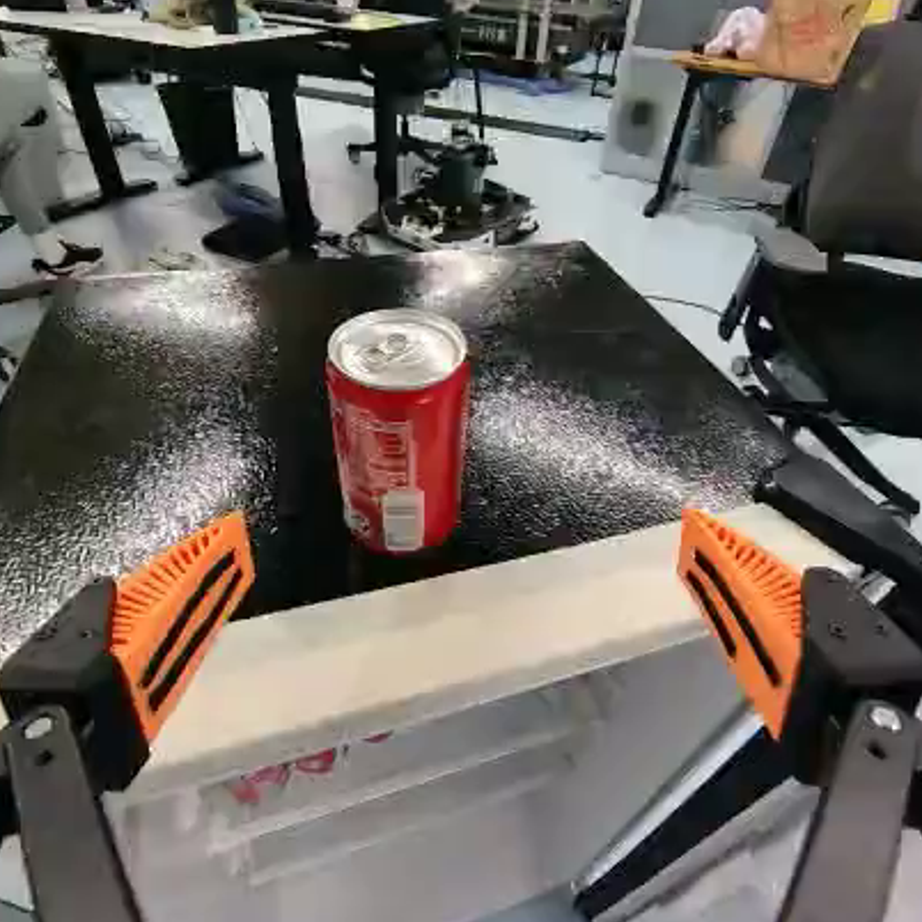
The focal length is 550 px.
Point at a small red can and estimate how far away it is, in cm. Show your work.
Location: (400, 358)
Edge pixels: (333, 432), (464, 432)
Size in pixels = 464 − 333 = 131 px
Actual size ≈ 5.4 cm
Distance from the camera = focal length × actual size ÷ size in pixels = 550 × 5.4 ÷ 131 = 22.7 cm
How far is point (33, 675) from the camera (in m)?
0.107
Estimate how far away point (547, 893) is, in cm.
77.8
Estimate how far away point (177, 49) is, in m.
1.367
